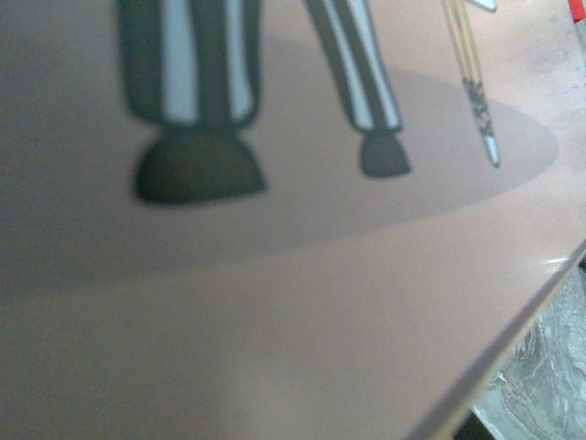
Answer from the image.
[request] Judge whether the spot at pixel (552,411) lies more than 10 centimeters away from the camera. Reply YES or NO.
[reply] YES
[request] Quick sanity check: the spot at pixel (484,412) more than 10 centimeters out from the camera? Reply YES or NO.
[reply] YES
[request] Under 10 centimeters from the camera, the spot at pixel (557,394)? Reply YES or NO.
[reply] NO
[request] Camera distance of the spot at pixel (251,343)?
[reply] I'd estimate 7.4 centimeters.
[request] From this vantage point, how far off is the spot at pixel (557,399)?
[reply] It's 24.5 centimeters away.
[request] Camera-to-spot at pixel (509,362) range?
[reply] About 22.1 centimeters from the camera.
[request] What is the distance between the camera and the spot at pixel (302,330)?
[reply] Approximately 8.0 centimeters.
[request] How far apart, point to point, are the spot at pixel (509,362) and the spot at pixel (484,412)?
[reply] Straight line: 3.9 centimeters.
